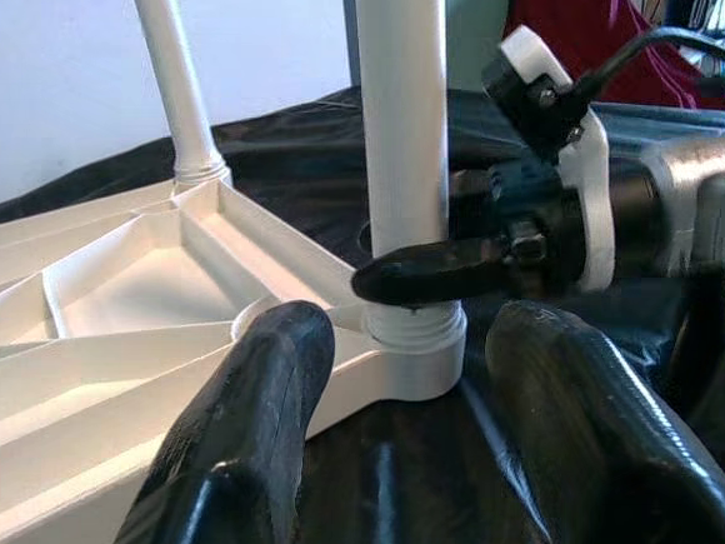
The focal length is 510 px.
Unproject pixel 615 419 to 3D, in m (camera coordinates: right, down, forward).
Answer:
(0.031, 0.018, 0.062)

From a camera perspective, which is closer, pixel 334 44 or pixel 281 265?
pixel 281 265

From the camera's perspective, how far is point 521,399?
0.283ft

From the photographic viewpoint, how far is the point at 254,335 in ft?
0.267

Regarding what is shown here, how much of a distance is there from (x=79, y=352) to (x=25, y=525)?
0.294ft

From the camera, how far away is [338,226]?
0.411 meters

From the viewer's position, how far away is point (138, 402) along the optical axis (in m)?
0.199

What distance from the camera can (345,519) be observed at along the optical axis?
0.186 m

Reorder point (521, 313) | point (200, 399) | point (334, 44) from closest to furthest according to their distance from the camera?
point (200, 399) < point (521, 313) < point (334, 44)

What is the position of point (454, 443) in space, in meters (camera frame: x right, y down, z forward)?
(0.037, 0.070, 0.208)

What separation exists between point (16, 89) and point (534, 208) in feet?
1.898

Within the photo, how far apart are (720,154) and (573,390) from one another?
0.191 metres

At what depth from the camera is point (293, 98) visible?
2.642 ft

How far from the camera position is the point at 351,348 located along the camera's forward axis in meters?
0.233

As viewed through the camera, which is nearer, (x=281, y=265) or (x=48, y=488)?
(x=48, y=488)

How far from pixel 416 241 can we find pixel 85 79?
0.542 m

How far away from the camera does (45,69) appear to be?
0.561 m

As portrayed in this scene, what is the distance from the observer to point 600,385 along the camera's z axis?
0.218 feet

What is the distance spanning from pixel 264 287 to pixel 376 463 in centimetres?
11.8

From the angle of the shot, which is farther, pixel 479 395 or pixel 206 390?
pixel 479 395

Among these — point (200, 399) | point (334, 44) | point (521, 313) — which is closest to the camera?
point (200, 399)

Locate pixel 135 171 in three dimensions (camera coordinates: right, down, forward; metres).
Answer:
(-0.239, -0.105, 0.541)

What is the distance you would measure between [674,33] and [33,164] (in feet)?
2.011
